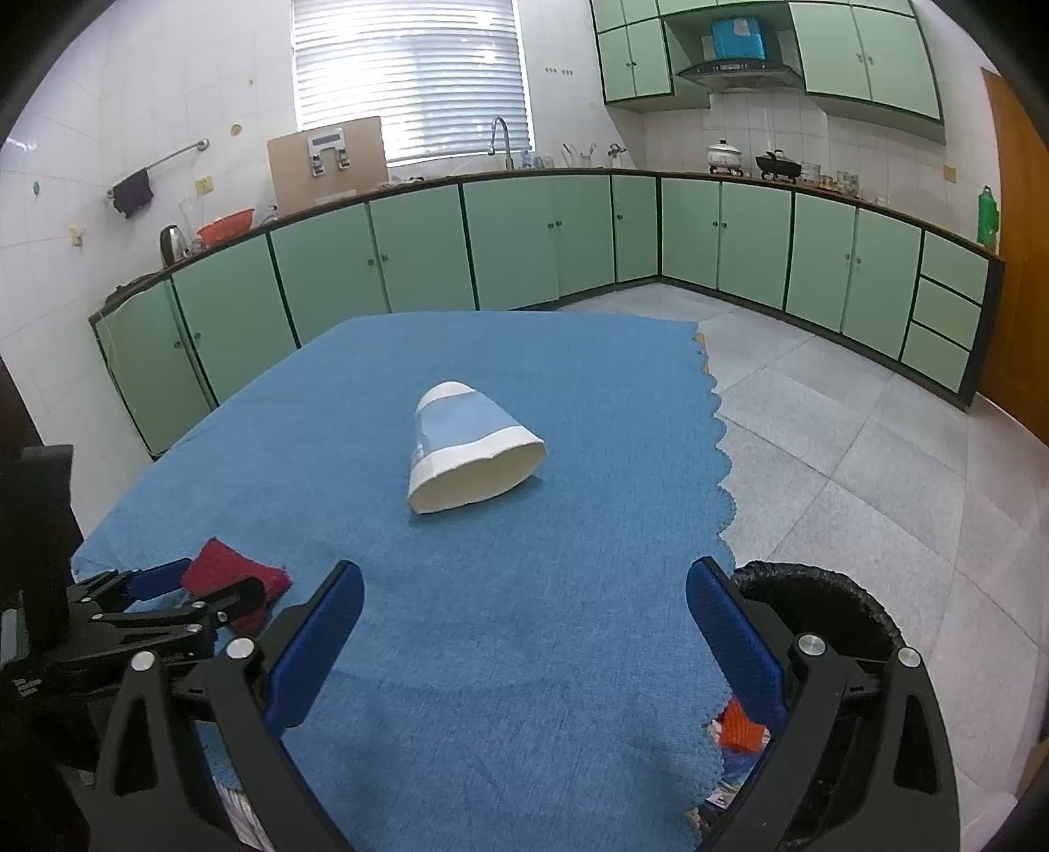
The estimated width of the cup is 0.077 m.
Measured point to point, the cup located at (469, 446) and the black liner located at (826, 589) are 0.449 m apart.
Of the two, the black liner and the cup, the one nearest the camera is the cup.
